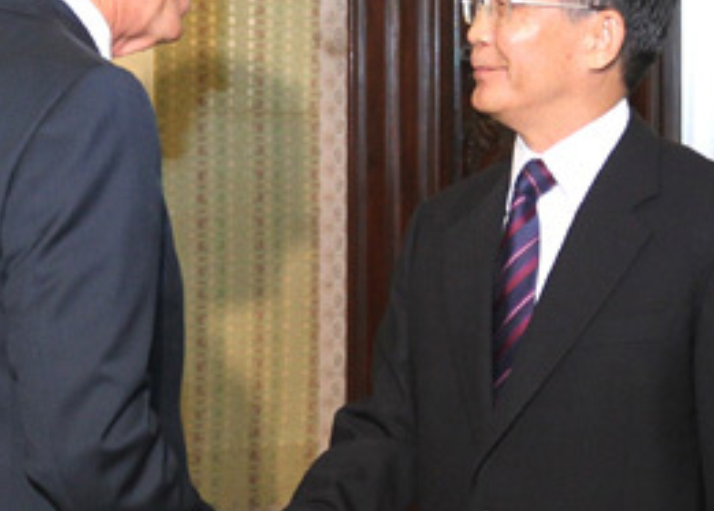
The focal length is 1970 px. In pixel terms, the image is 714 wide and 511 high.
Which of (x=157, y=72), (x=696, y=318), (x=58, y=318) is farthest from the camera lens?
(x=157, y=72)

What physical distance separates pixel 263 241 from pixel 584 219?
212 cm

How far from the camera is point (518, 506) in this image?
2.27 metres

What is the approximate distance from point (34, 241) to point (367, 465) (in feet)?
2.65

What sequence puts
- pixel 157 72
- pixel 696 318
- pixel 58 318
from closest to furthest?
1. pixel 58 318
2. pixel 696 318
3. pixel 157 72

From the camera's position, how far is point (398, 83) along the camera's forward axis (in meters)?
4.50

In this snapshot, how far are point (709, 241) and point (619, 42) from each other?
268mm

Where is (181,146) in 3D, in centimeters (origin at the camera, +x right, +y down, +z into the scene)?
(-37, -23, 423)

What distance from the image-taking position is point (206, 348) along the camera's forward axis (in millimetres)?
4304

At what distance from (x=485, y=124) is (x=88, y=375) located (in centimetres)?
286

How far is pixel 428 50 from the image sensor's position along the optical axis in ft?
14.8

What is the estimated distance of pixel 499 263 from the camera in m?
2.39

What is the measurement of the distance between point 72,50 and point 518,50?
62 centimetres

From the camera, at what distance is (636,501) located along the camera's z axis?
225 centimetres

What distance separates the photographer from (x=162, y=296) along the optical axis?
200cm

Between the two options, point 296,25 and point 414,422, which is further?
point 296,25

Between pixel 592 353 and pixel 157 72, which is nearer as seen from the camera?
pixel 592 353

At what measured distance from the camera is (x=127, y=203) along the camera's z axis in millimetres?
1864

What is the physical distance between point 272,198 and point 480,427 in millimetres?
2111

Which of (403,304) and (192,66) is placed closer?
(403,304)

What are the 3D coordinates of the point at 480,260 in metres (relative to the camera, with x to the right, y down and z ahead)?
(0.15, 0.01, 2.39)

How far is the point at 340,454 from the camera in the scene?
2557mm

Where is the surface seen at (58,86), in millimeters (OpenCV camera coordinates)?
(-281, -160, 1872)
